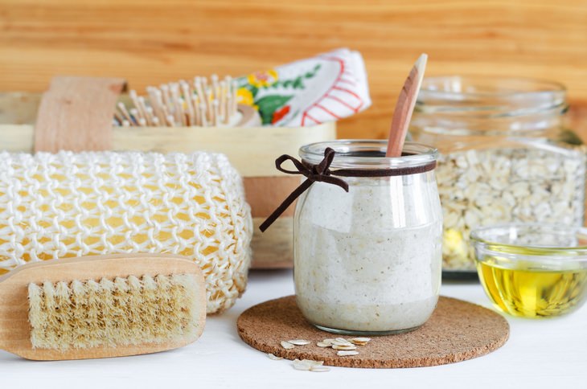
| the cork coaster at (381, 351) camera range (mm) | 463 |
| the glass jar of oats at (498, 157) camera range (mm) | 567 |
| the floral patterned cloth at (308, 89) camera range (mm) | 614 |
| the wooden stick in jar at (405, 108) camera range (mm) | 480 |
